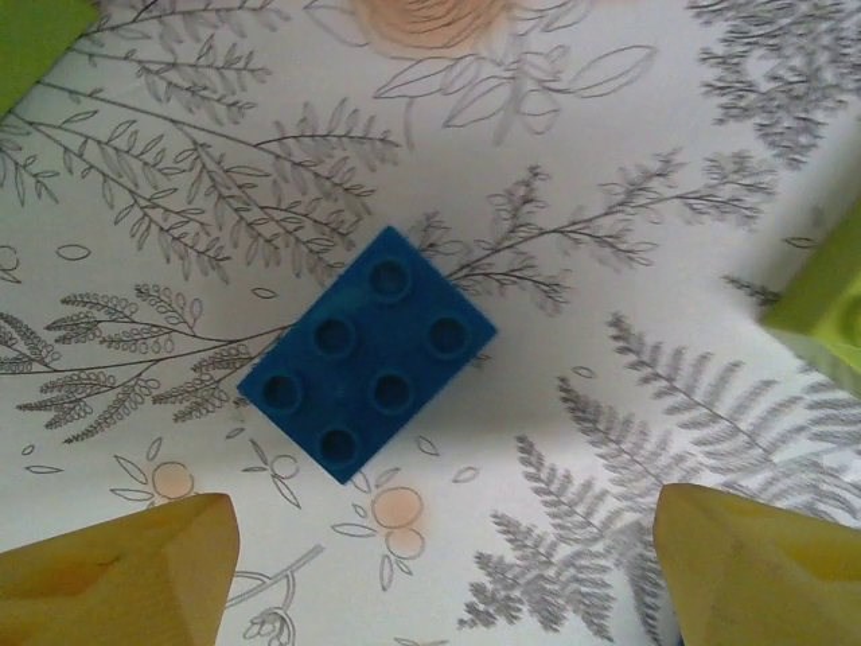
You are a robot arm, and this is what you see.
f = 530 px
Viewing this photo upside down, on which side of the blue six-stud brick located at [366, 354] does the lime brick located at [824, 302] appear: left or right?
Left.
Which side of the blue six-stud brick located at [366, 354], left or right in the camera view, faces away from the lime brick located at [824, 302]?
Left.
